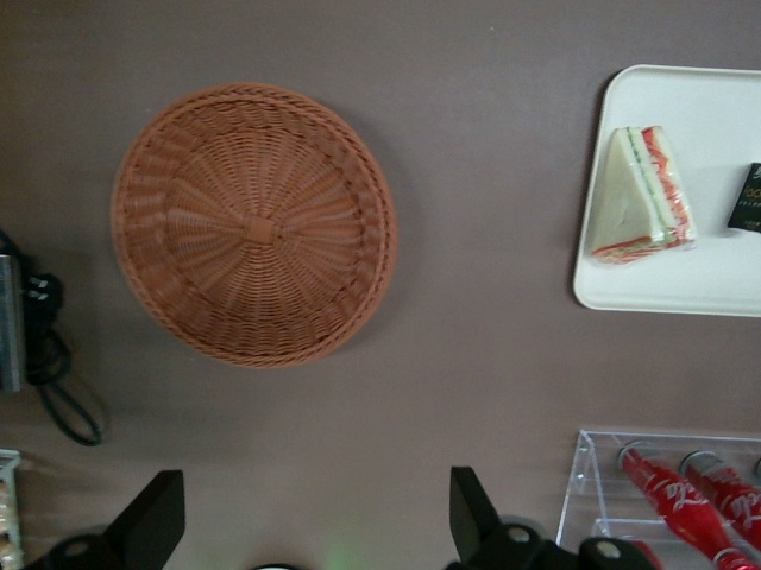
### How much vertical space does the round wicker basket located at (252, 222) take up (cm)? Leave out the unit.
5.3

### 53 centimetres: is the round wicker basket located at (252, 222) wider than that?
no

